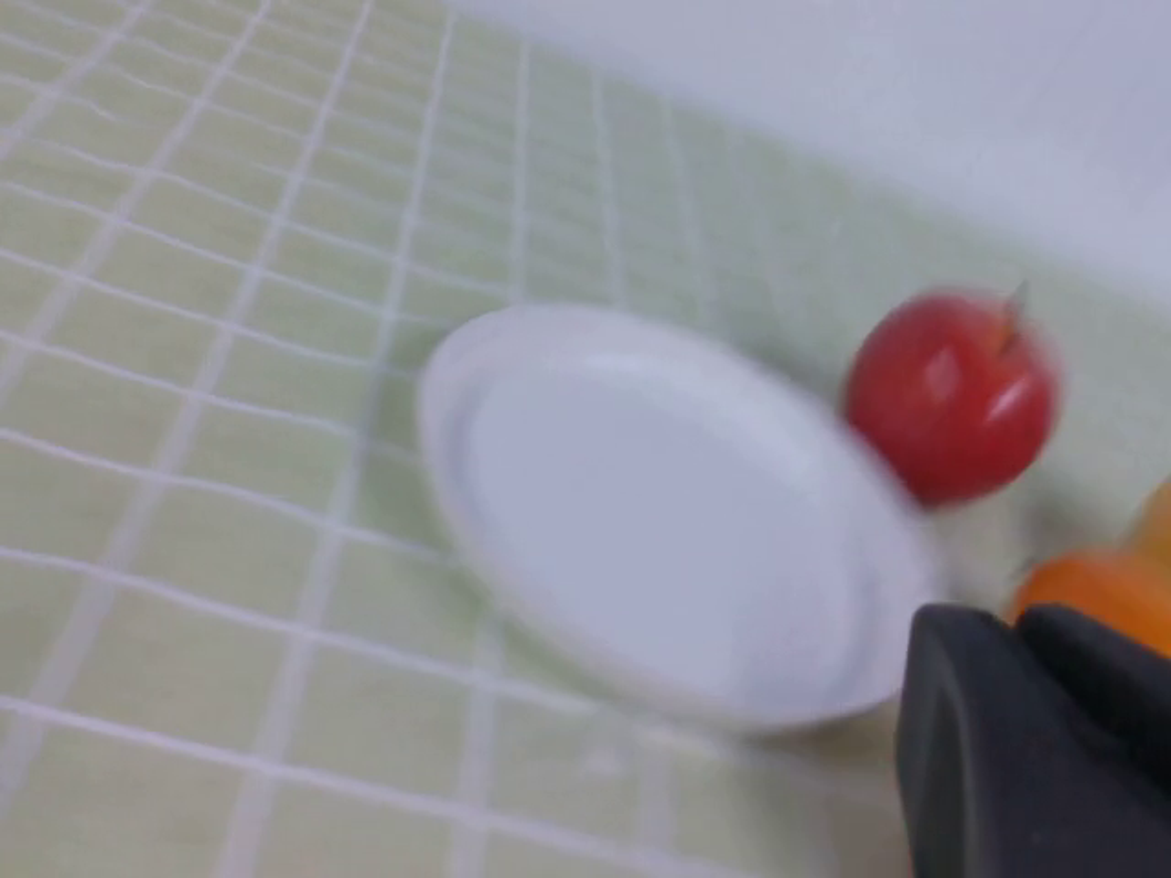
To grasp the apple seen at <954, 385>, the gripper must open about 3.1 inches.
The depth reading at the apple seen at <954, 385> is 16.5 inches.
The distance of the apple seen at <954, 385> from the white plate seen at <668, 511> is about 5.0 inches.
